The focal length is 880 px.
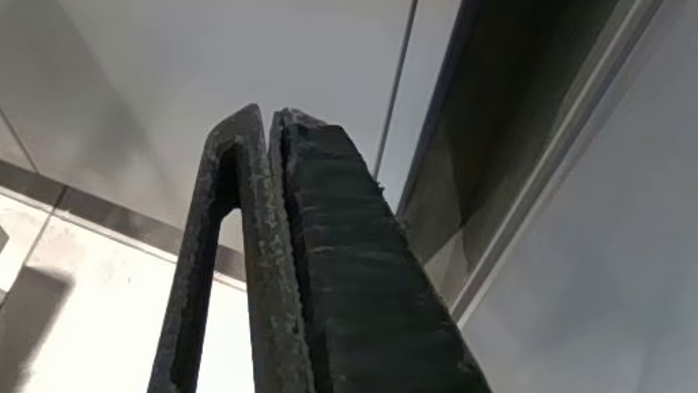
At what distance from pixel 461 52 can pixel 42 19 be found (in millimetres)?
269

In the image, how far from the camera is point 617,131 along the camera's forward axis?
1.228 feet

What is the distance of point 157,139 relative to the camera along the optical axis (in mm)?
638

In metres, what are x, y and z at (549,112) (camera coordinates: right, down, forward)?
(0.089, -0.039, 0.420)

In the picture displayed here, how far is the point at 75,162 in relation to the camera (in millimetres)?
765

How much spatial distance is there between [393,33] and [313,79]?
7.2 cm

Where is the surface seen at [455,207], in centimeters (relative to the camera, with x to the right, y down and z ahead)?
(6.3, 0.7, 56.4)

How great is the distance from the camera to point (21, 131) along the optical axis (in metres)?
0.74

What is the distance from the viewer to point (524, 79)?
16.50 inches

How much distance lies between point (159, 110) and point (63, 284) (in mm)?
377

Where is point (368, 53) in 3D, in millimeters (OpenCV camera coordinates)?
(7, -71, 440)

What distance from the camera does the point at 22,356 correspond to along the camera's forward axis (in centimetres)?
85.8

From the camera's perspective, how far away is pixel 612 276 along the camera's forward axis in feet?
1.55

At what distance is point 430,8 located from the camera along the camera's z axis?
15.51 inches

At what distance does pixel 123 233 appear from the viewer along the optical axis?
0.91m
